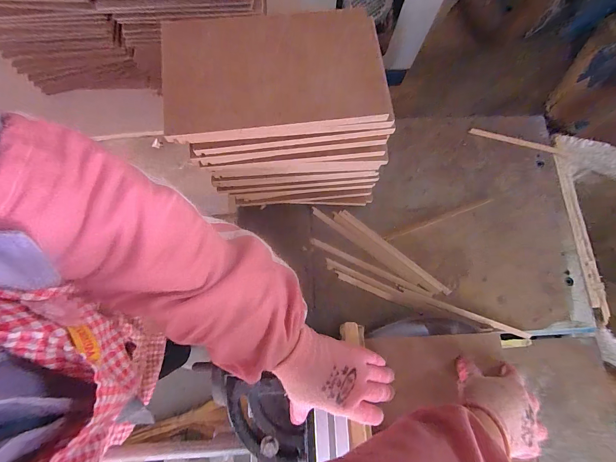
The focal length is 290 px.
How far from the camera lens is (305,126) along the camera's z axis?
270 millimetres

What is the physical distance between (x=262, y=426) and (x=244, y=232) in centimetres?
26.6

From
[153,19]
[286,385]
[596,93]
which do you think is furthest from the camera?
[596,93]

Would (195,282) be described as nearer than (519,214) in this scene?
Yes

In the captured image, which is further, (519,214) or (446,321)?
(519,214)

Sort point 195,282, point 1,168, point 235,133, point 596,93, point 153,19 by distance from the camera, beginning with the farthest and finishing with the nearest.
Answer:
point 596,93
point 153,19
point 235,133
point 195,282
point 1,168

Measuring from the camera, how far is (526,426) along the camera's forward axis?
31.1cm

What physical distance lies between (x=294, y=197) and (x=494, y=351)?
0.36 m

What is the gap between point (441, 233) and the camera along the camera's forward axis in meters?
0.46

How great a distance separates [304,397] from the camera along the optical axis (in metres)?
0.33

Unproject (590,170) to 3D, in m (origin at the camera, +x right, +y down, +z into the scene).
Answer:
(0.538, -0.115, 0.560)

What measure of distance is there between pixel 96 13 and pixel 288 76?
1.334 ft

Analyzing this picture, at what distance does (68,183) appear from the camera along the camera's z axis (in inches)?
7.01

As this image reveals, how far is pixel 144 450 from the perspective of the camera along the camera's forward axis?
1.391ft

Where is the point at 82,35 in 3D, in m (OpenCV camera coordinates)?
(-0.376, -0.327, 0.491)

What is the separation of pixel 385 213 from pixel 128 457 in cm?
51.4

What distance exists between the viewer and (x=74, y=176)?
0.18 m

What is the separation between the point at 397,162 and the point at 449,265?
0.18 metres

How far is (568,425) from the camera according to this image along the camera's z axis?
0.40 m

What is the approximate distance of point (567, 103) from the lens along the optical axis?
1.29 m

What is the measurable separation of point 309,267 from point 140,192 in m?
0.28

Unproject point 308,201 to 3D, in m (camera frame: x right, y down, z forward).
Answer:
(0.001, -0.045, 0.445)

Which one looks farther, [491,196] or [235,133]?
[491,196]
